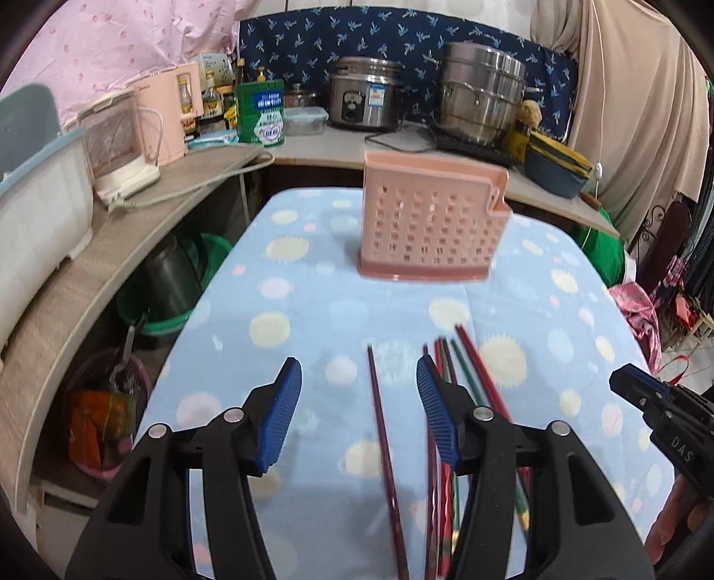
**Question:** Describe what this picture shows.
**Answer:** A black gripper with blue pads reaches over a light blue spotted tablecloth holding several chopsticks and a pink perforated basket, with kitchen counters and cookware around it.

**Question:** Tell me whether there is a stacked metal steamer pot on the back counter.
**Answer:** Yes, a stacked metal steamer pot sits on the back counter.

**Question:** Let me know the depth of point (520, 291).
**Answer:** 344 mm.

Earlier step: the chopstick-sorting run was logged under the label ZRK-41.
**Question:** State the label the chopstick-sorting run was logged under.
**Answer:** The run was logged under the label ZRK-41.

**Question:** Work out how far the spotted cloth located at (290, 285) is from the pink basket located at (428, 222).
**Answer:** 179 mm.

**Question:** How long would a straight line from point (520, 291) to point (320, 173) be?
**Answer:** 524 mm.

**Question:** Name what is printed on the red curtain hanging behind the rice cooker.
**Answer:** The curtain is dark blue, not red; it has a light leaf-like or bird-like print.

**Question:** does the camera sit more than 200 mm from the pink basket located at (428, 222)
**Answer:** Yes.

